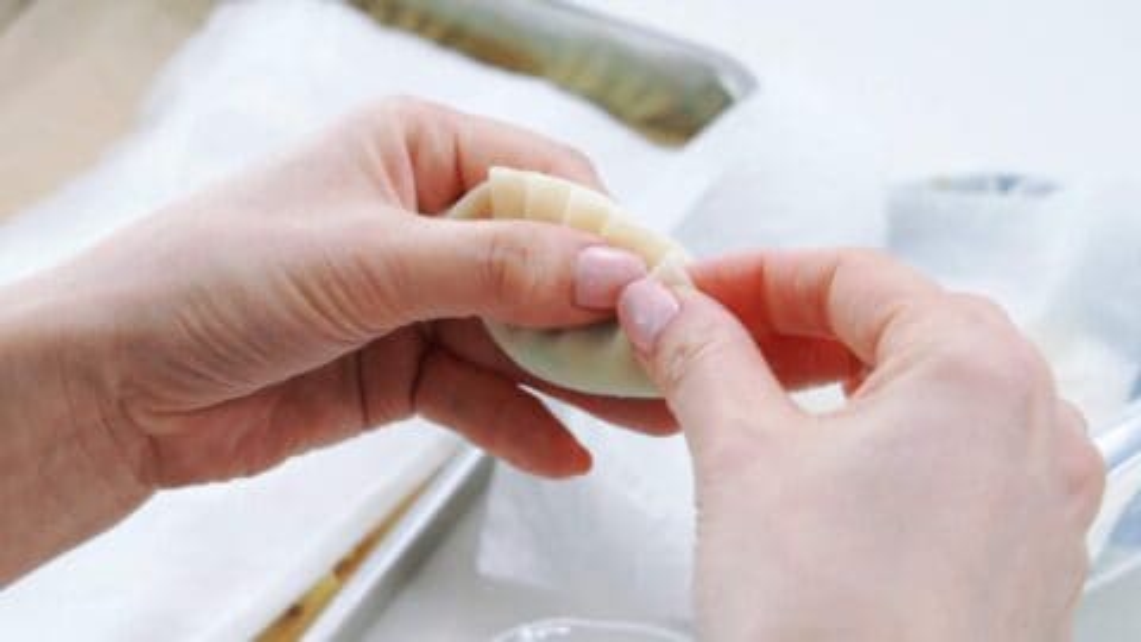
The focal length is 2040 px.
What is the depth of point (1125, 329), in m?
0.56
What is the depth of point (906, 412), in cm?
36.3
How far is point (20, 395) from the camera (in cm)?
45.3
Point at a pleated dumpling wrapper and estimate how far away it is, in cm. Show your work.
Location: (585, 343)
Edges: (531, 172), (619, 395)
Span in pixels = √((619 − 531)² + (395 − 172)²) = 240 px
Real span ≈ 5.2 cm
Distance from the camera = focal length × real span / span in pixels = 2040 × 5.2 / 240 = 44.2 cm
